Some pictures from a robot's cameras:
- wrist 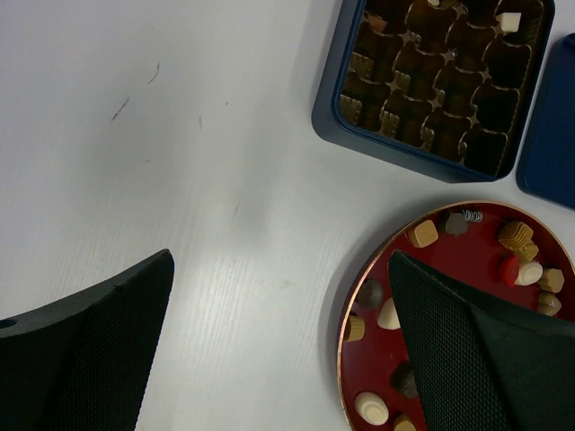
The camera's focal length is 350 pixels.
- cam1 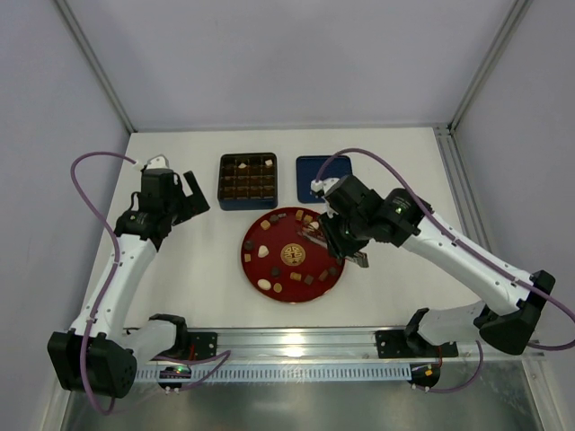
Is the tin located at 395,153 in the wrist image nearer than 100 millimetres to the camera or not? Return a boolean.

false

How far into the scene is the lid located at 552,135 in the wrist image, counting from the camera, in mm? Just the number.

400

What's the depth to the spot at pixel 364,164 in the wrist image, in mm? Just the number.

347

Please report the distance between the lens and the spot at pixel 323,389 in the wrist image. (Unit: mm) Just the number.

351

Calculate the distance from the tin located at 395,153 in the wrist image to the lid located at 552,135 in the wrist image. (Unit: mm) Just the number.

233

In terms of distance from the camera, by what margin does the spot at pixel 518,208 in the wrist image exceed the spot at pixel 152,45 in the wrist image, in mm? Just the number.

103

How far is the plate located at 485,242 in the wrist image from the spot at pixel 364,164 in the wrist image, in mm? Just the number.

166

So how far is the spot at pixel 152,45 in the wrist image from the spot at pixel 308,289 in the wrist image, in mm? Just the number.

257

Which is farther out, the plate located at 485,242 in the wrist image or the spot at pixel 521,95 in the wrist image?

plate located at 485,242 in the wrist image

